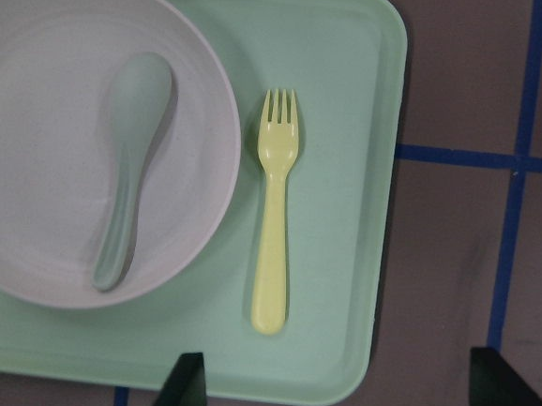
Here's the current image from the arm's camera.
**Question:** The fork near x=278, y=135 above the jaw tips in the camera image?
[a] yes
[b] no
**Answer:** a

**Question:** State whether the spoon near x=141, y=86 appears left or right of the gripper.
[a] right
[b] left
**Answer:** b

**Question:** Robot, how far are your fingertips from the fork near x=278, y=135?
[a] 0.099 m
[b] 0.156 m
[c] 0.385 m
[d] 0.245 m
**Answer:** b

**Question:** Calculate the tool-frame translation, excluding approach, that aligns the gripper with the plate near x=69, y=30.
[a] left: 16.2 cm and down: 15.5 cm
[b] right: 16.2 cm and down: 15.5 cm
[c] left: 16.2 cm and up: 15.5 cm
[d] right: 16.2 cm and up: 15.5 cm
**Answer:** c

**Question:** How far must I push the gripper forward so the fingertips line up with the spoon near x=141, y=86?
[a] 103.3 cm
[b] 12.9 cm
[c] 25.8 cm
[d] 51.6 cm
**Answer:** b

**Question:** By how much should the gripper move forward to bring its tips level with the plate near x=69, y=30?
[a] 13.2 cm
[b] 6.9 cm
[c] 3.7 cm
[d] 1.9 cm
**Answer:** a

